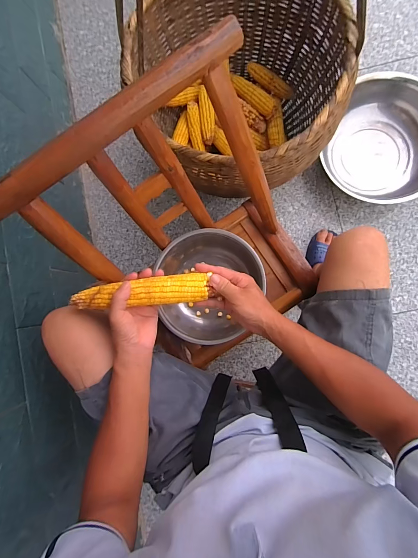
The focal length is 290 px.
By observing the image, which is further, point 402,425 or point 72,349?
point 72,349

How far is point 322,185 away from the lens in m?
0.960

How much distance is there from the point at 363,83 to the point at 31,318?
1.100 meters

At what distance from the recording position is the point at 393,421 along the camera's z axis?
14.53 inches

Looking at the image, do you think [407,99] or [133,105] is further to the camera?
[407,99]

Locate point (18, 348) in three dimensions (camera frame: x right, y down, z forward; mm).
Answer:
(-372, 136, 573)

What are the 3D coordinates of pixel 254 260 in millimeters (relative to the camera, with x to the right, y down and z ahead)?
(90, -37, 581)

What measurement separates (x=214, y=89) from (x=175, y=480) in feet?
1.882

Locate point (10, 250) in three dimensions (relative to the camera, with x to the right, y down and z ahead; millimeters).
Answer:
(-415, -61, 614)

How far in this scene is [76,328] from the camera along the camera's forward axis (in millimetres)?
485

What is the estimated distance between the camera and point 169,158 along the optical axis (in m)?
0.431

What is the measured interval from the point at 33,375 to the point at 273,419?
473mm

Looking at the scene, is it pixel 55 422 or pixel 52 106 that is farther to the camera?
pixel 52 106

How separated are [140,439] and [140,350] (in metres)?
0.130

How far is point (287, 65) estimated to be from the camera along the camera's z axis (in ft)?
2.851

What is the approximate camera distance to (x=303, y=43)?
0.800 meters

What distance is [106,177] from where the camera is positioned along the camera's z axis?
408 mm

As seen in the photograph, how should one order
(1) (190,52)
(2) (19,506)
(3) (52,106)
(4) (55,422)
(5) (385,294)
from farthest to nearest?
(3) (52,106)
(4) (55,422)
(2) (19,506)
(5) (385,294)
(1) (190,52)

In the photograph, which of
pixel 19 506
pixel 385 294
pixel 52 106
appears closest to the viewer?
pixel 385 294

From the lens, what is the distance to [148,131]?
39.1 cm

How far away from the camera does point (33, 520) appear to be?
1.698ft

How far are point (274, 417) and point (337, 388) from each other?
110 millimetres

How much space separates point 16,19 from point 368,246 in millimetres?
1148
